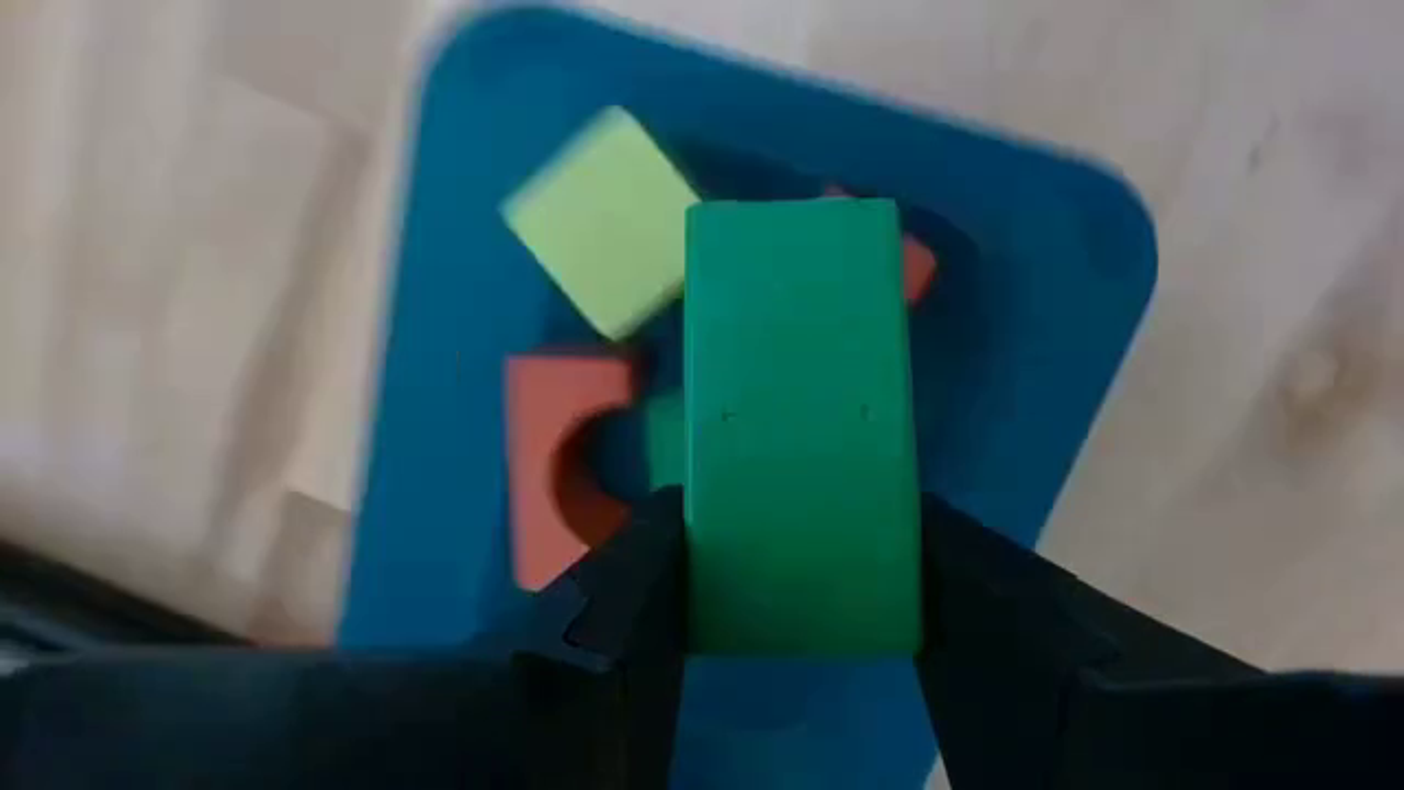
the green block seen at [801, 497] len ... 0.057 m
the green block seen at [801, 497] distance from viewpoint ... 0.087 m
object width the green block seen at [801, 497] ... 0.028 m
